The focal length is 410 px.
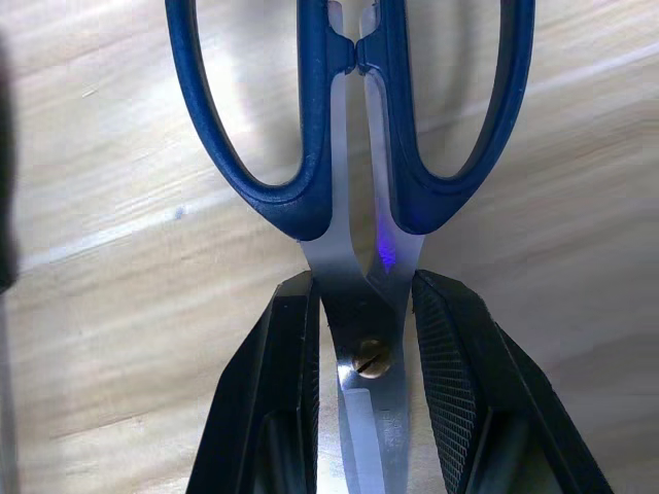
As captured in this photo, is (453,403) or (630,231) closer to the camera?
(453,403)

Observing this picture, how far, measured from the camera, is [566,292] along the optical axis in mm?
115

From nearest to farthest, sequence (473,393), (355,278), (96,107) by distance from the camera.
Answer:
1. (473,393)
2. (355,278)
3. (96,107)

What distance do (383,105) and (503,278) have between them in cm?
6.4

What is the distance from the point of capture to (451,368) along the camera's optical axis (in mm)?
70

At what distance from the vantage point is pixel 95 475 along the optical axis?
12.6 cm

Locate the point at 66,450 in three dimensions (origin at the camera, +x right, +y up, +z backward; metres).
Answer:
(-0.084, -0.065, -0.128)

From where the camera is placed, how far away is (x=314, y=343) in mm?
78

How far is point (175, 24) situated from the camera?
7.7 centimetres

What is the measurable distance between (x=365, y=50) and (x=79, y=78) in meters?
0.112

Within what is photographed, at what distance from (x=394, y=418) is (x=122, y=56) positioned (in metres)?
0.147

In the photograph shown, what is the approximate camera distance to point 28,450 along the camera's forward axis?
0.129 meters

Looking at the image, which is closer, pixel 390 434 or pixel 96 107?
pixel 390 434

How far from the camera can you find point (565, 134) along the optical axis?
120mm

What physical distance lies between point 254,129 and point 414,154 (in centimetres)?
6.7

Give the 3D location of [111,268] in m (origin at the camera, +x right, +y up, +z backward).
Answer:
(-0.071, -0.007, -0.132)

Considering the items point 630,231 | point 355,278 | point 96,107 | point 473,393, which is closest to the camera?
point 473,393

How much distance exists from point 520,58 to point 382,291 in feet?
0.187

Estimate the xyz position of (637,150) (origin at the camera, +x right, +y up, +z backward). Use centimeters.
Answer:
(9.2, 2.9, -11.8)

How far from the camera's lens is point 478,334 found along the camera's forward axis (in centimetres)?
6.9

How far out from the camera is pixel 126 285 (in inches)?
5.16

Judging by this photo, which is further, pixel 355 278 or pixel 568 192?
pixel 568 192

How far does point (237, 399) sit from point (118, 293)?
0.288ft
